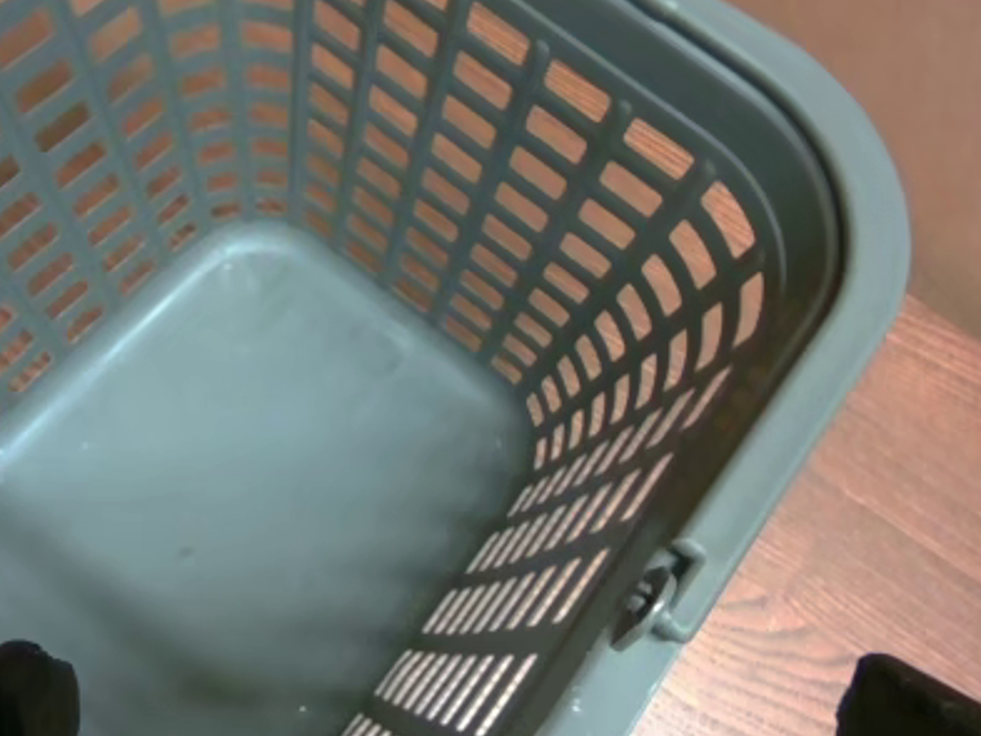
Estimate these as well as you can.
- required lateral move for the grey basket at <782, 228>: Right.
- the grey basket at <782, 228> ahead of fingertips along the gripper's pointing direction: 0.173 m.
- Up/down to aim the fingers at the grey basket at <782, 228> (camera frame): Up.
